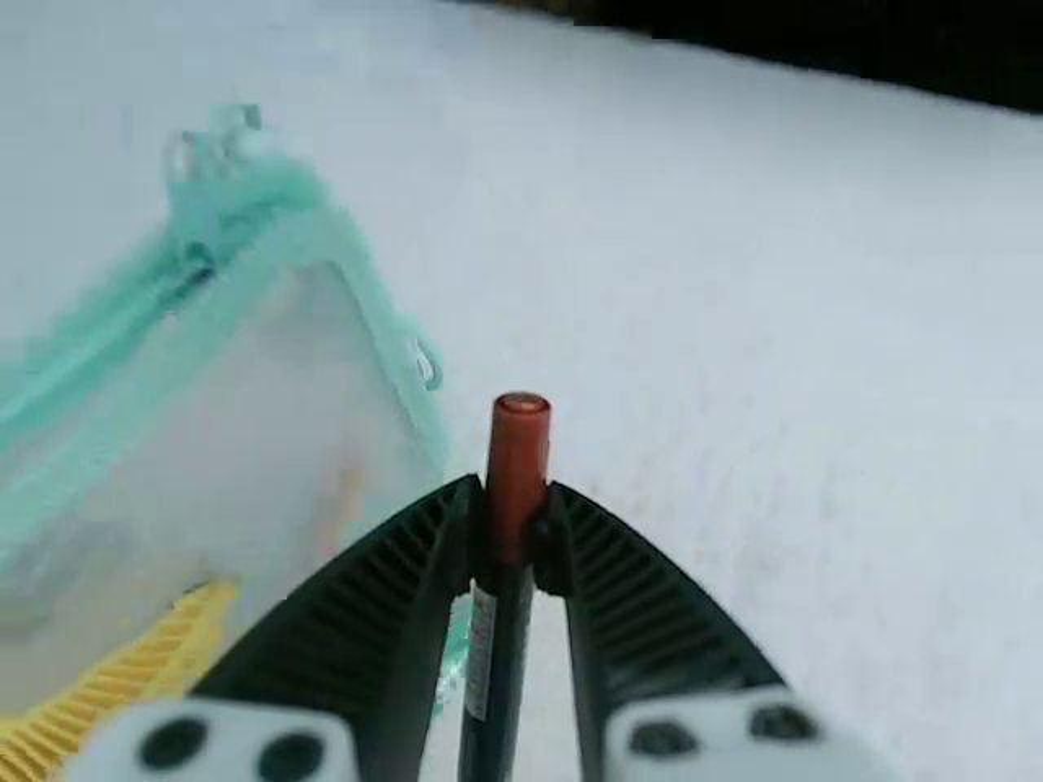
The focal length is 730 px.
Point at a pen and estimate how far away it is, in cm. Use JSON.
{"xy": [517, 465], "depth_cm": 13.0}
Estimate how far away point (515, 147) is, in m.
0.378
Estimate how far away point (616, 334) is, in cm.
33.7
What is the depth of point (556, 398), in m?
0.328
